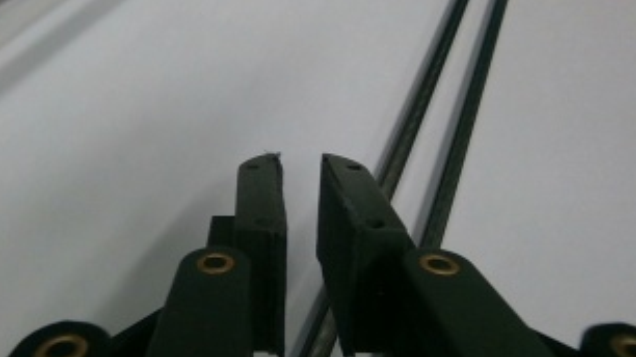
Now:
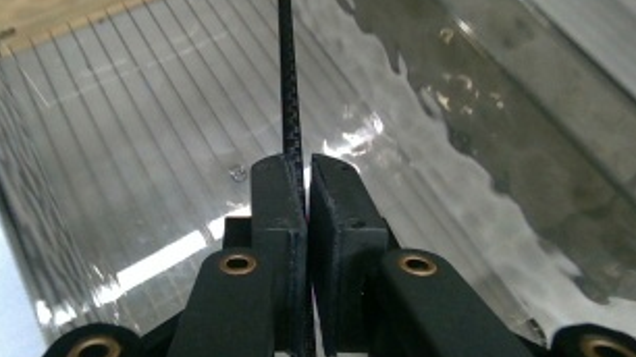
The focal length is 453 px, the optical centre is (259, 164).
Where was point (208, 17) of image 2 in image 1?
out of view
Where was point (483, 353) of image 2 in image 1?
on the gripper
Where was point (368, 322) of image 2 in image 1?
on the gripper
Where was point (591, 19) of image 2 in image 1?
out of view
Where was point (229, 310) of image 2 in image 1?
on the gripper
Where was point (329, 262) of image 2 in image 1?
on the gripper
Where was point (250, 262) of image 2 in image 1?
on the gripper
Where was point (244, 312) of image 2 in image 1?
on the gripper
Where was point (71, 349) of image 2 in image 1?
on the gripper
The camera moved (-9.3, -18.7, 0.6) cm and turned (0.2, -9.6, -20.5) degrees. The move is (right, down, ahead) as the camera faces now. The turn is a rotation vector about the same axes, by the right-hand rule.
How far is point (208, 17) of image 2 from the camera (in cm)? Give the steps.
In image 1: out of view, so can't triangulate
Depth by eye ~ 24.2 cm
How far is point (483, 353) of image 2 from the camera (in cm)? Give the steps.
In image 1: it moves with the camera, so can't triangulate
Depth by eye ~ 5.3 cm
